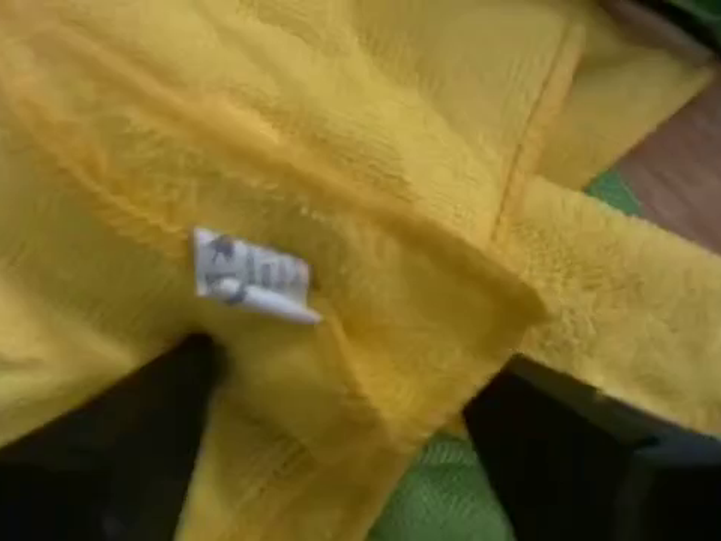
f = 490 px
Q1. To grab the small white tag located at column 251, row 277, should the gripper move toward the left or right side of the image?
a) right
b) left
A1. b

Q2. If the image centre were the origin and the x-axis pointed right, would the small white tag located at column 251, row 277's x value be negative or positive?
a) positive
b) negative
A2. b

